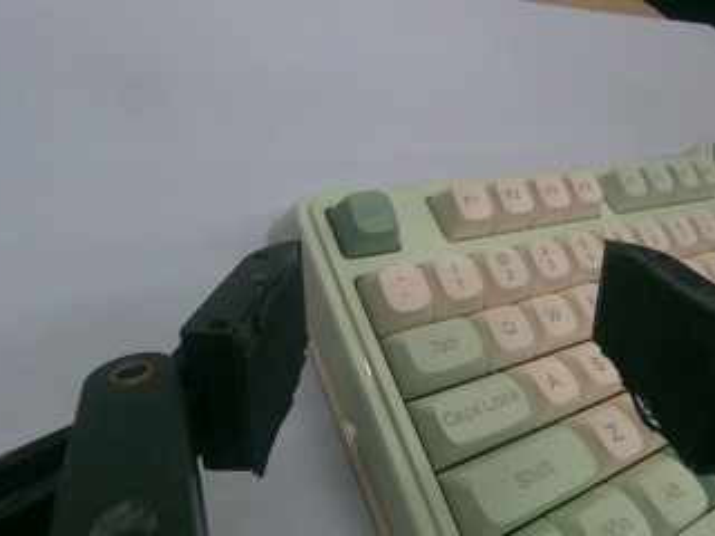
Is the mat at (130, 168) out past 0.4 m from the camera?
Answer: no
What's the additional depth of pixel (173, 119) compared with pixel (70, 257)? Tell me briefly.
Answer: Measured from the camera, pixel (173, 119) sits behind pixel (70, 257) by 0.051 m.
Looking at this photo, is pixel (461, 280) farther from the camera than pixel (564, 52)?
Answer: no
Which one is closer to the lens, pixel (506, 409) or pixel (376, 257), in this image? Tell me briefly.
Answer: In the depth comparison of pixel (506, 409) and pixel (376, 257), the closer one is pixel (506, 409).
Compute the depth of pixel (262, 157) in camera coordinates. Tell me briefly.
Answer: The distance between the lens and pixel (262, 157) is 0.210 m.
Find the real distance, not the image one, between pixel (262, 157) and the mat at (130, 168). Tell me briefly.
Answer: The estimated distance from the mat at (130, 168) to pixel (262, 157) is 0.050 m.
